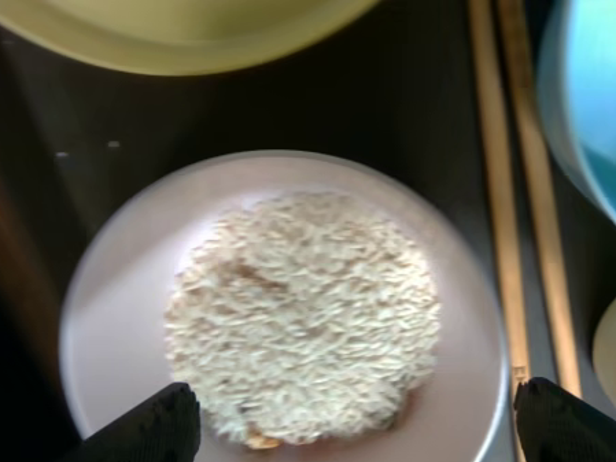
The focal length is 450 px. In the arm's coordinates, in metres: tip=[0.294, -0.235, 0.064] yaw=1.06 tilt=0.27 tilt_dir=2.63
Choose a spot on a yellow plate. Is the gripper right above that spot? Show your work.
Yellow plate: pixel (144, 36)
Spot straight below the gripper: (350, 313)
Offset right in the image ≈ -0.066 m
Offset up in the image ≈ 0.090 m
Image right, in the arm's axes = (cos(yaw), sin(yaw)) = (cos(1.06), sin(1.06)) = (0.489, 0.872)
Image up, in the arm's axes = (-sin(yaw), cos(yaw)) = (-0.872, 0.489)
Move = offset right × image right + offset up × image up = -0.066 × (0.489, 0.872) + 0.090 × (-0.872, 0.489) = (-0.111, -0.014) m
Target = tip + move = (0.294, -0.235) + (-0.111, -0.014) = (0.183, -0.249) m
Distance to move = √((-0.111)² + (-0.014)²) = 0.112 m
Lined up (within 0.02 m)? 0.112 ≥ 0.02, so no
